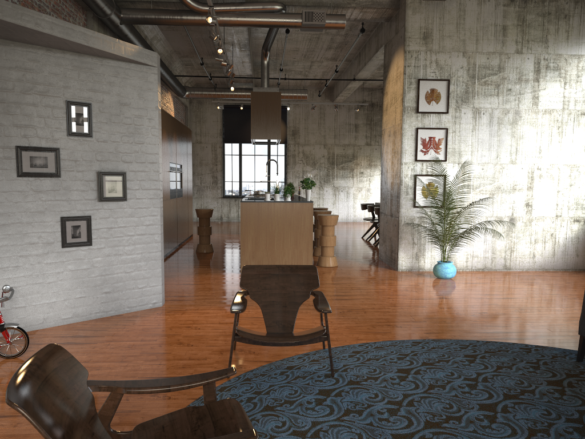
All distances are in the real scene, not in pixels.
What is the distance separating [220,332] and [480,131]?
20.2 ft

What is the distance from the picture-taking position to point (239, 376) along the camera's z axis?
4130 mm

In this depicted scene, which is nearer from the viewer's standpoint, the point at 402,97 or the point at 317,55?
the point at 402,97

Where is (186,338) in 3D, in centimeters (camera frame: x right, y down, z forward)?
(-107, 104, 513)

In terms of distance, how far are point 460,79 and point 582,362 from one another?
5774mm

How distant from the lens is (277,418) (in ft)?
11.2

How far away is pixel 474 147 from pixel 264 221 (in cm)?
393

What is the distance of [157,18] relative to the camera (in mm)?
8542

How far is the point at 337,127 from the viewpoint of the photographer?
19.9 m

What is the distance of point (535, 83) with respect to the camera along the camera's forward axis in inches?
351

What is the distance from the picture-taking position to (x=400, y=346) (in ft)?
16.2

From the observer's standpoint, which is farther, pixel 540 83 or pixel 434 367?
pixel 540 83

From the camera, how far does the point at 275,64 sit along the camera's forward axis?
1604 centimetres

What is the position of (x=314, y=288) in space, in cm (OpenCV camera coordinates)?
(21, 49, 473)

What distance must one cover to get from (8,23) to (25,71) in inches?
27.8

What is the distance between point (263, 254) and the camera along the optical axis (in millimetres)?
8722

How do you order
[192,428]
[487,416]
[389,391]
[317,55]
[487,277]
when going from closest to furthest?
1. [192,428]
2. [487,416]
3. [389,391]
4. [487,277]
5. [317,55]

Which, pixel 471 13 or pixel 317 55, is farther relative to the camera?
pixel 317 55

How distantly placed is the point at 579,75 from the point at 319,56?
7.73 meters

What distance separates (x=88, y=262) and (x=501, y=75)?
292 inches

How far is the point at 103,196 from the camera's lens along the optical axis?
18.9 ft

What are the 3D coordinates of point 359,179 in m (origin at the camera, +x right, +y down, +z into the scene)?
(2.67, -2.23, 20.12)

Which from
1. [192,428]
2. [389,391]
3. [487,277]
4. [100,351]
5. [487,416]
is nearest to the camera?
[192,428]
